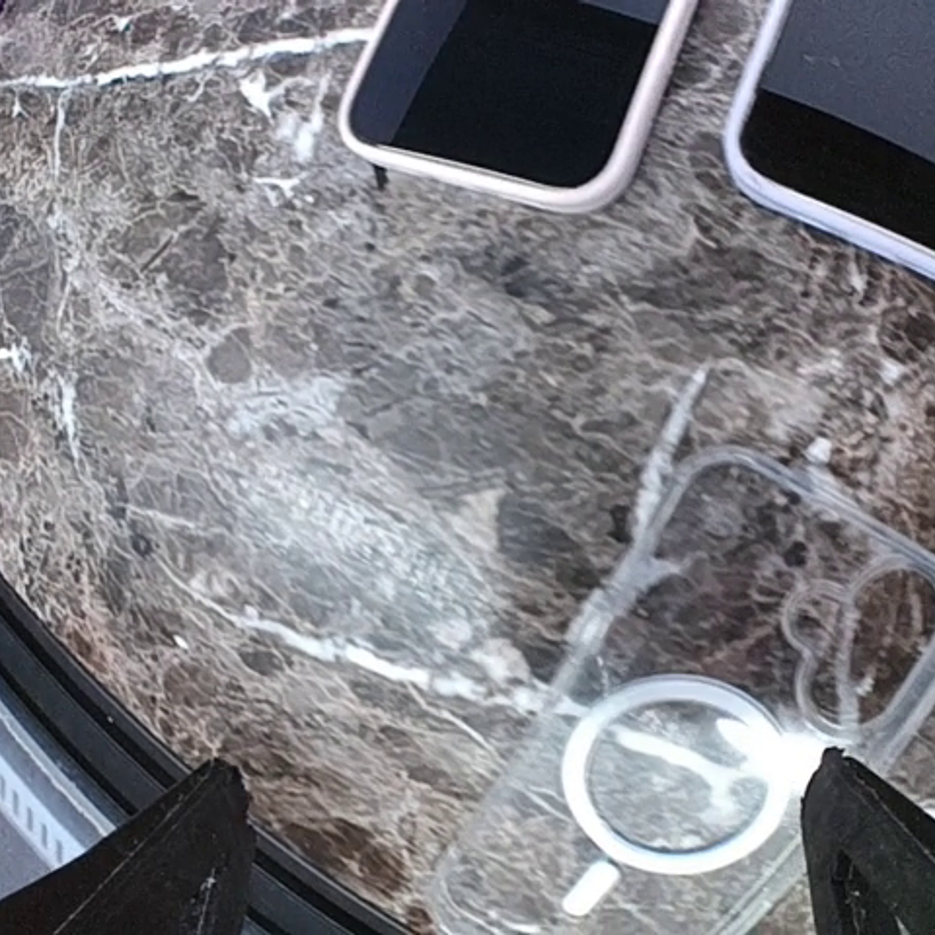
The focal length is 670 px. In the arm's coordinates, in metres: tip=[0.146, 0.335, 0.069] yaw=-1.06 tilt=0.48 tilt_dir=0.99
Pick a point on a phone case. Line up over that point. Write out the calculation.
Phone case: at (581, 199)
Going straight down, the gripper lands at: (588, 684)
Offset right in the image ≈ 0.001 m
Offset up in the image ≈ 0.108 m
Image right, in the arm's axes = (cos(yaw), sin(yaw)) = (cos(-1.06), sin(-1.06)) = (0.489, -0.872)
Image up, in the arm's axes = (-sin(yaw), cos(yaw)) = (0.872, 0.489)
Move = offset right × image right + offset up × image up = 0.001 × (0.489, -0.872) + 0.108 × (0.872, 0.489) = (0.095, 0.052) m
New position = tip + move = (0.146, 0.335) + (0.095, 0.052) = (0.241, 0.387) m
Distance to move = √(0.095² + 0.052²) = 0.108 m
Lined up before moving (within 0.02 m)? 0.108 ≥ 0.02, so no
